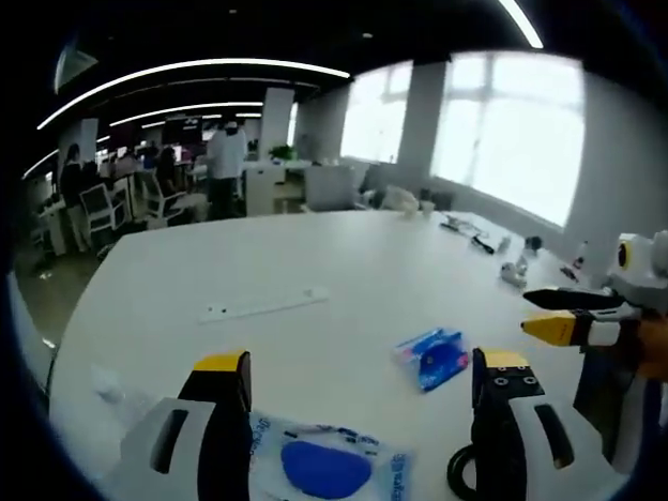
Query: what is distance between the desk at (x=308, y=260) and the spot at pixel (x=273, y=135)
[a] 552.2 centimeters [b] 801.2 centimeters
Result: [a] 552.2 centimeters
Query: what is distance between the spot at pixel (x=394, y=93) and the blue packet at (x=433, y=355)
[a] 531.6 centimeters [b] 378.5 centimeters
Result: [b] 378.5 centimeters
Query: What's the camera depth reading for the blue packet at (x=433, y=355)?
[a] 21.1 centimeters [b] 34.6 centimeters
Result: [b] 34.6 centimeters
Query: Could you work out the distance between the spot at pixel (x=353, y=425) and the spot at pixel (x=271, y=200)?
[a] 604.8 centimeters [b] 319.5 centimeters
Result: [b] 319.5 centimeters
